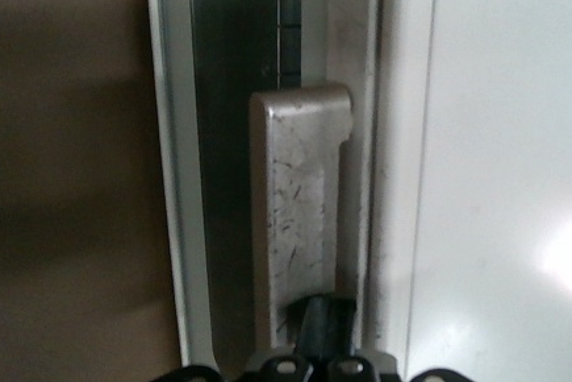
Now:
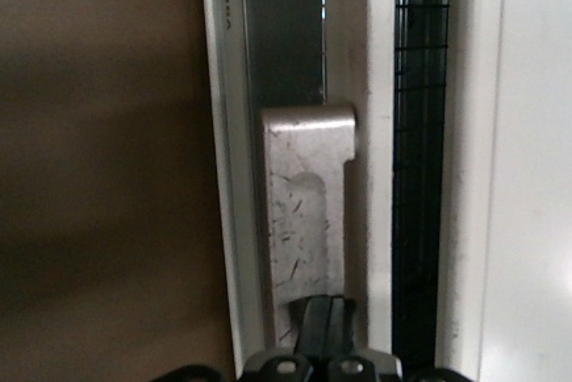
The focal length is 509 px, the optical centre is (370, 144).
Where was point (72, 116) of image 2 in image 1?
[1, 83]
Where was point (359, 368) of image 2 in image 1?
on the gripper
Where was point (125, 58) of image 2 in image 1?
[61, 23]
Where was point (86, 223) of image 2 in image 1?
[17, 196]
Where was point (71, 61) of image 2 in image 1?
out of view
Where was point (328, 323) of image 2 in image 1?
on the gripper
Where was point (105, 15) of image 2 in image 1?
out of view
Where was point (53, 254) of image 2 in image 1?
out of view
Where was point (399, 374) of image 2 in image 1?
on the gripper
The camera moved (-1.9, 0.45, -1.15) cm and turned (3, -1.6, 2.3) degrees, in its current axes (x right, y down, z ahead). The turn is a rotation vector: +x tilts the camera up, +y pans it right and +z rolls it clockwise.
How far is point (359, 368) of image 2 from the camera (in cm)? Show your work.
In image 1: it moves with the camera, so can't triangulate
Depth ≈ 10.6 cm
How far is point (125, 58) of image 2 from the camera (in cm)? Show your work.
In image 1: (61, 23)
Lens distortion: small
With the camera's turn undone = (61, 23) rotated by (-3, 1.6, -2.3) degrees = (79, 64)
Disparity in x = 79 − 125 = -46 px
Pixels from centre = 79 − 370 = -291 px
Depth = (focal length × move right − pixels from centre × move ahead) / disparity = (509 × (-1.9) − (-291) × (-1.15)) / (-46) = (-967.1 − 334.65) / (-46) = -1301.75 / (-46) = 28.3 cm
